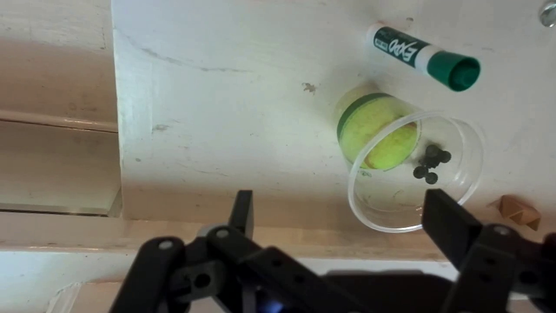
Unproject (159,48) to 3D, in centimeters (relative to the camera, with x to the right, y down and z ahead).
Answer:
(-9.4, -8.6, 25.0)

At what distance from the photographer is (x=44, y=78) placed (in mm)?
448

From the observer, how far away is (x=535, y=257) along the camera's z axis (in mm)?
111

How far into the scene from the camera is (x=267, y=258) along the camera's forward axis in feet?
0.31

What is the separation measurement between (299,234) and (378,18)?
0.23m

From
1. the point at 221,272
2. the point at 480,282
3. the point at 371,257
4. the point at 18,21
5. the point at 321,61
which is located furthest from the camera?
the point at 18,21

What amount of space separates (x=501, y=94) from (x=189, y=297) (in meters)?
0.34

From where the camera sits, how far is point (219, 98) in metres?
0.28

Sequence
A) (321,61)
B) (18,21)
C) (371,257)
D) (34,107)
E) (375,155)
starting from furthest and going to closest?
(34,107) > (18,21) > (371,257) > (321,61) > (375,155)

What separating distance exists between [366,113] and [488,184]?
0.763 feet

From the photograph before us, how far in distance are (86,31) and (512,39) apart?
488 mm

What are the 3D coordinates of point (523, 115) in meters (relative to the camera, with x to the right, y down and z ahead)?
(0.250, -0.044, 0.327)

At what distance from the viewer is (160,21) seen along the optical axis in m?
0.24

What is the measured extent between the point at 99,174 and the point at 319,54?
41.0cm

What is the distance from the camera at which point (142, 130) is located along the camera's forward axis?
0.28m

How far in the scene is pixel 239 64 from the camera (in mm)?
263

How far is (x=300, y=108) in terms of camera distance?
0.29 meters

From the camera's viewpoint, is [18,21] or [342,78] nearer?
[342,78]

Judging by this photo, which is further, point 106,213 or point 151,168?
point 106,213

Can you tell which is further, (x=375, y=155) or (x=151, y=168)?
(x=151, y=168)

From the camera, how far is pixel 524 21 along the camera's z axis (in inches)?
10.74

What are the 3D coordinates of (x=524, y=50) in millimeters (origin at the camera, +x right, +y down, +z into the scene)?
(221, -98, 288)

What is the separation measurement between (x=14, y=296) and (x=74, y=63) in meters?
0.31
